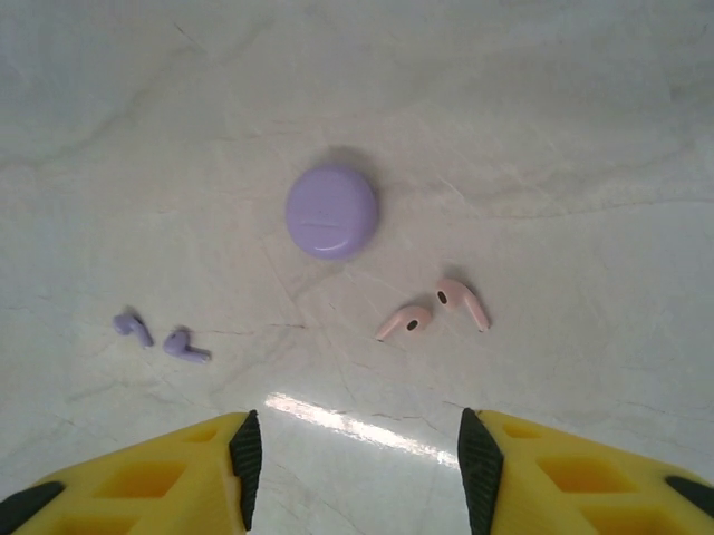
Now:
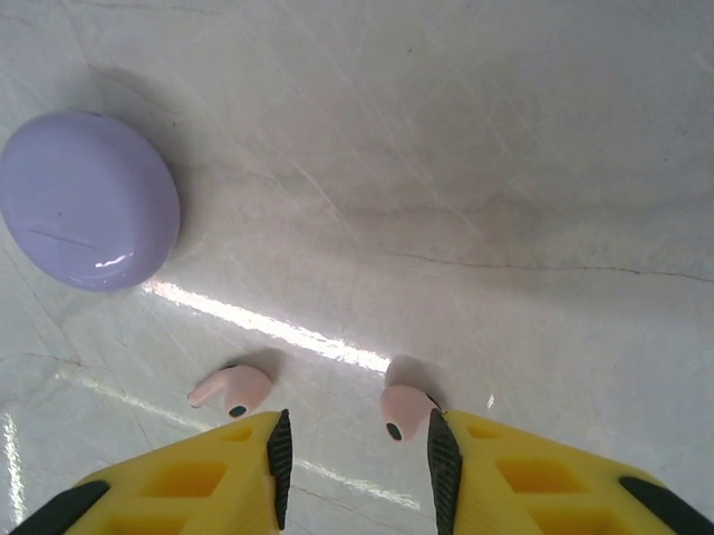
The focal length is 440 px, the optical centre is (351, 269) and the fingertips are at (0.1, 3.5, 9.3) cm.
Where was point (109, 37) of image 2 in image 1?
[340, 131]
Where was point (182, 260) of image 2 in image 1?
[374, 243]
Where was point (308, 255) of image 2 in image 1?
[448, 227]
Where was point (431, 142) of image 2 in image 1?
[513, 152]
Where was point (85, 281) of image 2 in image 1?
[325, 251]
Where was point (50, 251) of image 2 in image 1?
[310, 235]
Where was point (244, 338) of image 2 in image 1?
[410, 289]
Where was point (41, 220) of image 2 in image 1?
[309, 217]
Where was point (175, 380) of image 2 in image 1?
[365, 328]
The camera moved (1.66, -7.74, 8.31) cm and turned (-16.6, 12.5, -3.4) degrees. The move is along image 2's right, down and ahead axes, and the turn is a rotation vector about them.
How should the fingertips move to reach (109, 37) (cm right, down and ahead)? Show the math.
In image 1: (340, 131)
Lens distortion: small
Corrected for the turn = (340, 131) rotated by (16.6, -12.5, 3.4) degrees = (246, -39)
Parallax in x = 246 - 109 = 137 px
Pixels from centre = 246 - 351 = -105 px
Depth = (focal length * move right - pixels from centre * move ahead) / parallax = (440 * 1.66 - (-105) * 8.31) / 137 = (730.4 - (-872.55)) / 137 = 1602.95 / 137 = 11.7 cm
Right of the camera = (x - centre x) * depth / focal length = (109 - 351) * 11.7 / 440 = -6.4 cm
Down from the camera = (y - centre y) * depth / focal length = (37 - 269) * 11.7 / 440 = -6.2 cm
From the fingertips = (right, down, depth) - fingertips = (-6.4, -6.2, 11.7) - (0.1, 3.5, 9.3) = (-6.5, -9.7, 2.4) cm
Would the fingertips close on that exact spot? no
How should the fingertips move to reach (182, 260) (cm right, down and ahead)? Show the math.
In image 1: (374, 243)
Lens distortion: small
Corrected for the turn = (374, 243) rotated by (16.6, -12.5, 3.4) degrees = (281, 106)
Parallax in y = 106 - 260 = -154 px
Pixels from centre = 106 - 269 = -163 px
Depth = (focal length * move down - pixels from centre * move ahead) / parallax = (440 * (-7.74) - (-163) * 8.31) / (-154) = (-3405.6 - (-1354.53)) / (-154) = -2051.07 / (-154) = 13.3 cm
Right of the camera = (x - centre x) * depth / focal length = (182 - 351) * 13.3 / 440 = -5.1 cm
Down from the camera = (y - centre y) * depth / focal length = (260 - 269) * 13.3 / 440 = -0.3 cm
From the fingertips = (right, down, depth) - fingertips = (-5.1, -0.3, 13.3) - (0.1, 3.5, 9.3) = (-5.2, -3.8, 4.0) cm
Would the fingertips close on that exact spot? no
